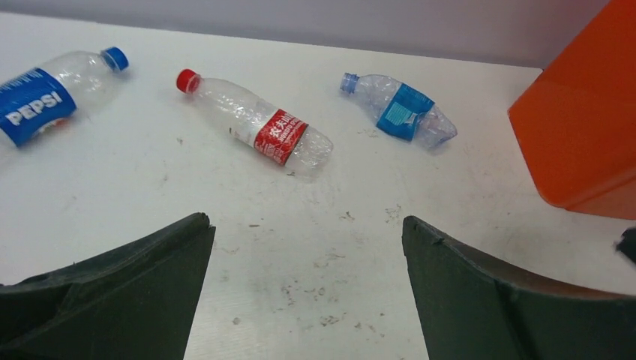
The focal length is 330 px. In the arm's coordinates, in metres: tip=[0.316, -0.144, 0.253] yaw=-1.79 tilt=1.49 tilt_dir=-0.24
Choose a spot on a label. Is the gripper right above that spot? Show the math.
Label: pixel (409, 104)
Spot straight below the gripper: (259, 325)
Gap right in the image ≈ 0.203 m
Gap up in the image ≈ 0.338 m
Image right, in the arm's axes = (cos(yaw), sin(yaw)) = (cos(-1.79), sin(-1.79)) = (-0.217, -0.976)
Image up, in the arm's axes = (-sin(yaw), cos(yaw)) = (0.976, -0.217)
Move = gap right * image right + gap up * image up = 0.203 * (-0.217, -0.976) + 0.338 * (0.976, -0.217) = (0.286, -0.271) m
New position = tip + move = (0.316, -0.144) + (0.286, -0.271) = (0.602, -0.415) m
Distance to move = sqrt(0.286^2 + (-0.271)^2) = 0.394 m
Lined up (within 0.02 m)? 0.394 >= 0.02, so no
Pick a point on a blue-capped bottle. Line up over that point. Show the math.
Blue-capped bottle: pixel (69, 85)
Spot straight below the gripper: (259, 325)
Gap right in the image ≈ -0.257 m
Gap up in the image ≈ 0.240 m
Image right, in the arm's axes = (cos(yaw), sin(yaw)) = (cos(-1.79), sin(-1.79)) = (-0.217, -0.976)
Image up, in the arm's axes = (-sin(yaw), cos(yaw)) = (0.976, -0.217)
Move = gap right * image right + gap up * image up = -0.257 * (-0.217, -0.976) + 0.240 * (0.976, -0.217) = (0.290, 0.199) m
New position = tip + move = (0.316, -0.144) + (0.290, 0.199) = (0.606, 0.055) m
Distance to move = sqrt(0.290^2 + 0.199^2) = 0.352 m
Lined up before the move (within 0.02 m)? 0.352 >= 0.02, so no
